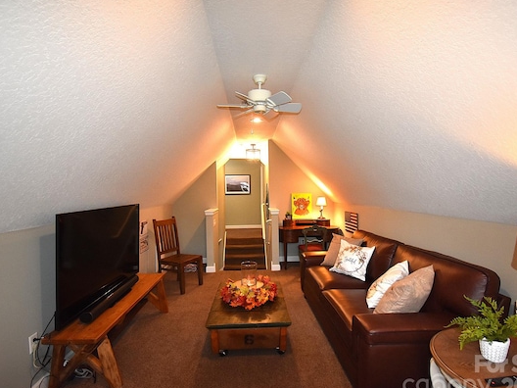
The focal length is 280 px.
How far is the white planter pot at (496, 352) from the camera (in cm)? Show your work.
Opposite edges: (479, 348), (509, 348)
Actual span ≈ 15.0 cm
Apparent span = 509 - 479 = 30 px
Distance from the camera = focal length * actual span / apparent span = 280 * 15.0 / 30 = 140.0 cm
